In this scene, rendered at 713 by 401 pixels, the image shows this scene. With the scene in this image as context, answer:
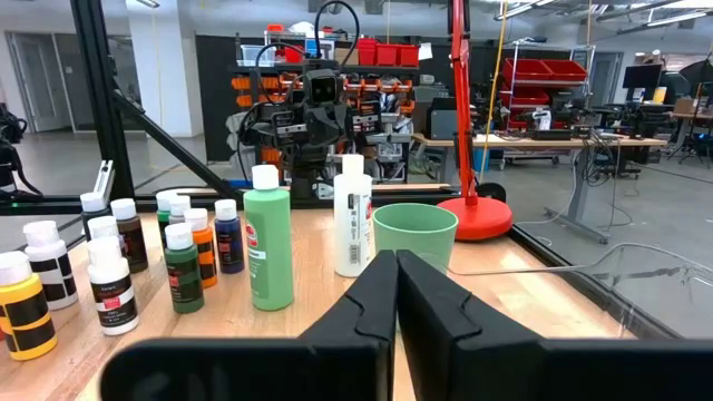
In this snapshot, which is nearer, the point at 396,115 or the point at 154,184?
the point at 396,115

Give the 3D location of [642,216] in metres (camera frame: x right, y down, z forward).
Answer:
(2.523, 0.136, 3.188)

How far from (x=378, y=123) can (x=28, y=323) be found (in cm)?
53.6

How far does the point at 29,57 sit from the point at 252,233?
5723mm

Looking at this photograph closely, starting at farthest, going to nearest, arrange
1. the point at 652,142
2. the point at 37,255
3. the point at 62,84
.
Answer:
the point at 62,84, the point at 652,142, the point at 37,255

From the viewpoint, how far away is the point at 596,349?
0.034m

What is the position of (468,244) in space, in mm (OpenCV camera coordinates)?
(181, 71, 597)

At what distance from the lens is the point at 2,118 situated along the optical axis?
0.827m

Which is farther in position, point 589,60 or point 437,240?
point 589,60

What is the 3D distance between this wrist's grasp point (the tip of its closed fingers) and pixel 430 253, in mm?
238

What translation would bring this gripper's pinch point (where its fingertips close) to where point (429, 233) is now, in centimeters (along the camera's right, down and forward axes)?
(5.4, 1.0, 21.9)

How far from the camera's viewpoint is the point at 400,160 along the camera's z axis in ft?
7.687

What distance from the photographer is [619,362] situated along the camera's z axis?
0.114 ft

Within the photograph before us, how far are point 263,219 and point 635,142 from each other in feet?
9.530

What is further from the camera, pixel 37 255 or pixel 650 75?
pixel 650 75

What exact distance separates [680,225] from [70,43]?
6.652m

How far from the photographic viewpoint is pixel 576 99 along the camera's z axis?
4301 millimetres

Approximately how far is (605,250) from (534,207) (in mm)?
915

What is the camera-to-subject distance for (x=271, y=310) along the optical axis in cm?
41.4

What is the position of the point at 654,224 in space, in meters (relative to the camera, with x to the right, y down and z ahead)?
(2.467, 0.192, 2.989)

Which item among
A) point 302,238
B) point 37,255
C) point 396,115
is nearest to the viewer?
point 37,255

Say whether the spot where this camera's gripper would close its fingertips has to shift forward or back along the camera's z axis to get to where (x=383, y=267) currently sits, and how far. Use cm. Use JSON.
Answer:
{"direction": "back", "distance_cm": 1.9}

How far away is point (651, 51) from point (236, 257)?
20.020ft

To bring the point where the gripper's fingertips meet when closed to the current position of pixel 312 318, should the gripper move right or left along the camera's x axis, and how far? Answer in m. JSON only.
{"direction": "left", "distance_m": 0.062}

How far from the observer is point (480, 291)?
45.8cm

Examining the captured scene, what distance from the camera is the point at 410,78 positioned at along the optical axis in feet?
7.308

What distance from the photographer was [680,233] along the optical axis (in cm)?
281.6
